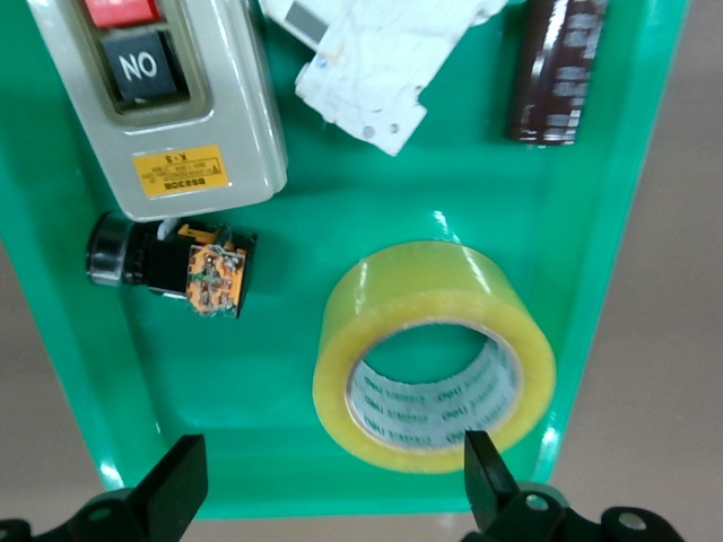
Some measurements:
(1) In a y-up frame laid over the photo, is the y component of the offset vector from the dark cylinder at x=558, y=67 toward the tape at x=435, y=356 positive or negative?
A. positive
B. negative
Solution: B
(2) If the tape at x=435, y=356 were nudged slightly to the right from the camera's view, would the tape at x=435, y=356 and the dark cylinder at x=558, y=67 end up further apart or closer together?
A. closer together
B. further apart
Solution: A
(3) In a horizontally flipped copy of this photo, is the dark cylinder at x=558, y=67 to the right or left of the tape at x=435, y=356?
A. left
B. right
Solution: A
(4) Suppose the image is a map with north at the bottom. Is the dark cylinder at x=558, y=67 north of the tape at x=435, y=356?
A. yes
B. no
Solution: B
